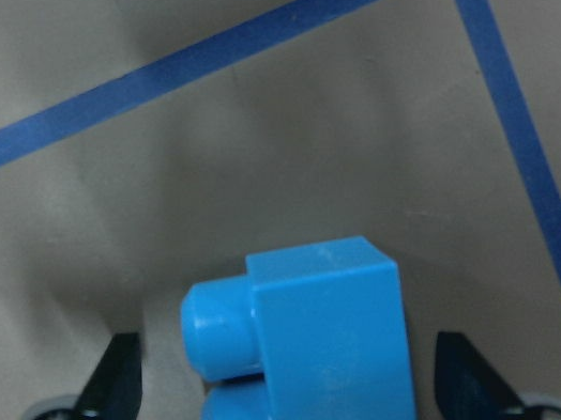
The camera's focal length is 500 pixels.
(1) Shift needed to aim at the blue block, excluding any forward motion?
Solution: 0 centimeters right and 2 centimeters up
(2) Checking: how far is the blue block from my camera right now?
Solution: 13 centimeters
